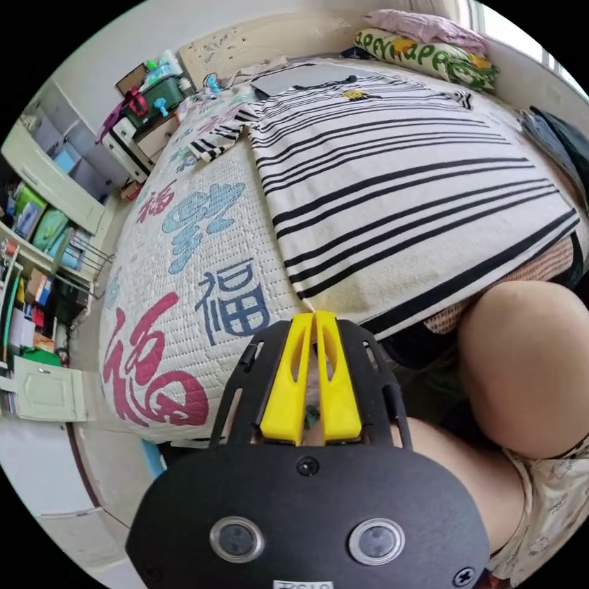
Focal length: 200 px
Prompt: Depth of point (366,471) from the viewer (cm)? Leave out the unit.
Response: 3.8

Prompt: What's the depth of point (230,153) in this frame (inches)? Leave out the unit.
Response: 16.8

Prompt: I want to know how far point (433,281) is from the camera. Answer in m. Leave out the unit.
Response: 0.192

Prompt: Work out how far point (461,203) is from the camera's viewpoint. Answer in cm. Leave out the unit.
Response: 21.7

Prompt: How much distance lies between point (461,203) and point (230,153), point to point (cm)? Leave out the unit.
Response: 51.8

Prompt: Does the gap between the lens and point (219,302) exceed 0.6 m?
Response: no

